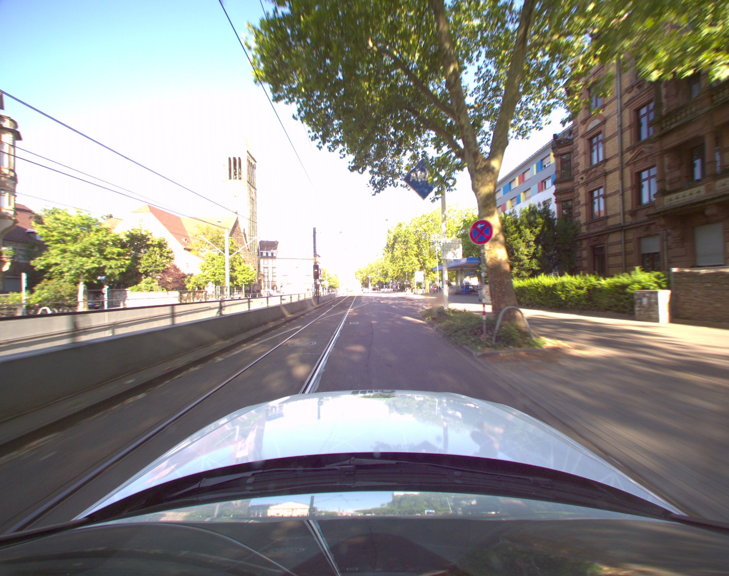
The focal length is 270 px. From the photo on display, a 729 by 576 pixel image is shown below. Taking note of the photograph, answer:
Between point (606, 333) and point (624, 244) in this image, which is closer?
point (606, 333)

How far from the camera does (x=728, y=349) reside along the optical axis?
5322 millimetres

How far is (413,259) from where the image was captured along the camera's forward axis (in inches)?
2512

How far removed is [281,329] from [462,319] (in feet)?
22.5

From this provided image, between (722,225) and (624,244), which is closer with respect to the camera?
(722,225)

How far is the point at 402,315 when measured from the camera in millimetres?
15685

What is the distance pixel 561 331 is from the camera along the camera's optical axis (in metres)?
7.97

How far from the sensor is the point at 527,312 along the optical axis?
44.2 ft

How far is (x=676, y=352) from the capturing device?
5.25 meters

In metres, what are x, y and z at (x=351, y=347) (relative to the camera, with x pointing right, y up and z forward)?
(-0.47, -1.60, 7.21)

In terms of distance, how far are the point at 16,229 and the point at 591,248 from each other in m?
48.0

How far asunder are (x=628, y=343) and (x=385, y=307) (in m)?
16.9

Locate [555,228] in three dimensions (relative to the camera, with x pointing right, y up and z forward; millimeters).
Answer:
(11937, 3666, 17535)

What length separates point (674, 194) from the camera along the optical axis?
12.5 meters

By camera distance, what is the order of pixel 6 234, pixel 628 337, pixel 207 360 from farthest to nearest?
pixel 6 234, pixel 628 337, pixel 207 360

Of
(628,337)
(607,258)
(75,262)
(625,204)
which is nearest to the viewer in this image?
(628,337)

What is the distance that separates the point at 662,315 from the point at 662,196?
8.03 meters

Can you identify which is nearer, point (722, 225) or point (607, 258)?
point (722, 225)

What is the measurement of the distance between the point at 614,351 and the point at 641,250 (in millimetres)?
14629

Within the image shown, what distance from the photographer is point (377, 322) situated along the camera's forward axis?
12597mm

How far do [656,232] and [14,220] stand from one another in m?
47.4

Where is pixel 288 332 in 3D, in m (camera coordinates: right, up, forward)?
(-3.01, -1.68, 10.18)

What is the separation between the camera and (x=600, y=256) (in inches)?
724
